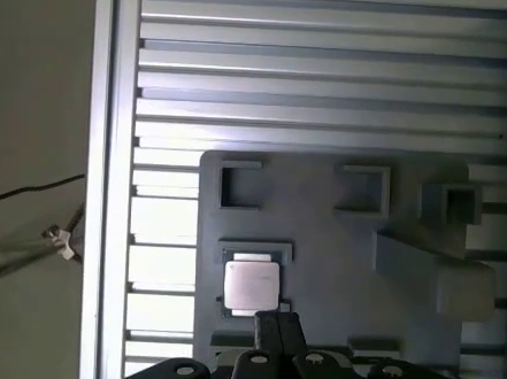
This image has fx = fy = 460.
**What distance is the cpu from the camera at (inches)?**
The camera is 14 in from the cpu.

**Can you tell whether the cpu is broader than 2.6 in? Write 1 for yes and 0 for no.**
0

